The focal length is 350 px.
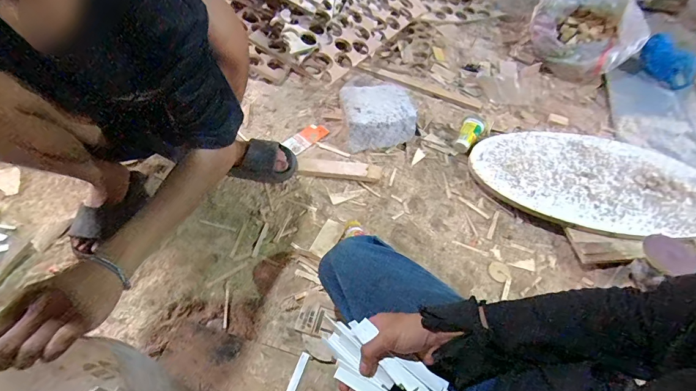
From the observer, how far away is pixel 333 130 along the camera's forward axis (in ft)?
3.207

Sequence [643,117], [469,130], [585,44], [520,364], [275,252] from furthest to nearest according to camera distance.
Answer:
[585,44], [643,117], [469,130], [275,252], [520,364]

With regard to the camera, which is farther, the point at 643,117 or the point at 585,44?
the point at 585,44

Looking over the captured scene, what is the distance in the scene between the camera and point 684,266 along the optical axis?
66.7cm

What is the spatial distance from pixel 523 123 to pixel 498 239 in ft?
1.495

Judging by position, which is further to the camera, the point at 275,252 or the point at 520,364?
the point at 275,252

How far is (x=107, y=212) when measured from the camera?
751mm

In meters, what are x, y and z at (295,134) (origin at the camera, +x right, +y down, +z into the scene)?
(-0.147, -0.173, 0.972)

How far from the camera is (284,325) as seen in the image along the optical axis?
651 mm

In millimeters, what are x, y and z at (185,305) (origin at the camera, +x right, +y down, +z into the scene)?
(-317, 213, 671)

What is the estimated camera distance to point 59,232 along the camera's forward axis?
0.788 metres

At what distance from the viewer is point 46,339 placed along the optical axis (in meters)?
0.335

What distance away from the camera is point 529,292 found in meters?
0.740

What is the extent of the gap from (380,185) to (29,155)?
677 mm

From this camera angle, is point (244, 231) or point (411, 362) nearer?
point (411, 362)

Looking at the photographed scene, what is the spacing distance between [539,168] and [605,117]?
43.4 cm

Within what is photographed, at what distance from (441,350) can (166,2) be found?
1.961 feet

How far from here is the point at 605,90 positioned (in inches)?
47.07

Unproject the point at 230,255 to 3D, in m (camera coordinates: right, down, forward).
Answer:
(-0.254, 0.131, 0.750)

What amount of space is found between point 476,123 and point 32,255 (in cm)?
110.2

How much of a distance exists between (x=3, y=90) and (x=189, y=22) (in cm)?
27.4

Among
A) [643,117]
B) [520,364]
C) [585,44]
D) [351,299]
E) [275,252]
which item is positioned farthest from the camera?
[585,44]

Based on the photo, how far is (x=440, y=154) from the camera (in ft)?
3.146
